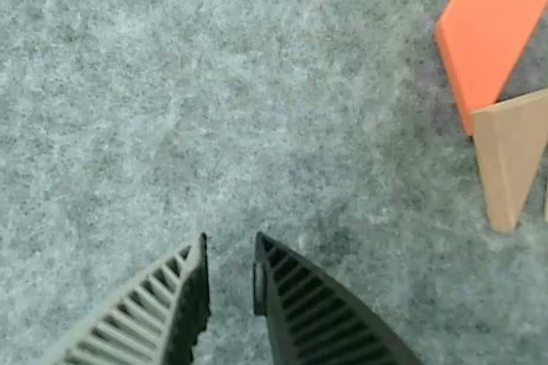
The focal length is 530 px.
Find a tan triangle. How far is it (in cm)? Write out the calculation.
Position in the image: (516, 148)
Opposite edges: (473, 137), (539, 162)
Apparent size = sqrt((539 - 473)^2 + (162 - 137)^2) = 71 px
Real size: about 2.2 cm
Depth = focal length * real size / apparent size = 530 * 2.2 / 71 = 16.4 cm
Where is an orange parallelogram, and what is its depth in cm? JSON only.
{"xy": [495, 6], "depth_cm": 16.8}
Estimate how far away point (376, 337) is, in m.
0.094
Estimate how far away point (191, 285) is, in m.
0.115
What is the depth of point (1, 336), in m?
0.159
